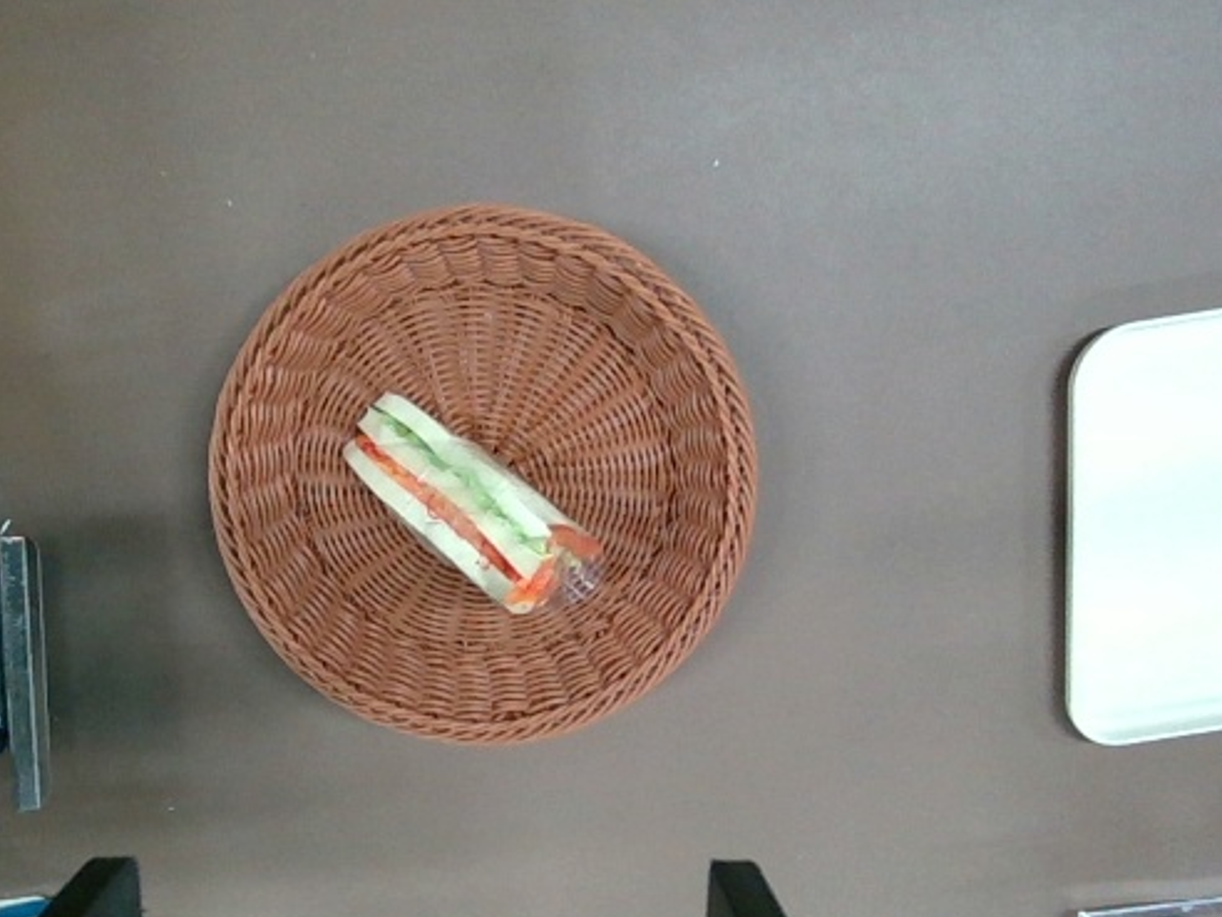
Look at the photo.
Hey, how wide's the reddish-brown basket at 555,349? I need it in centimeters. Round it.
29 cm.
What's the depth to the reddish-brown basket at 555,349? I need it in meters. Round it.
0.54 m.
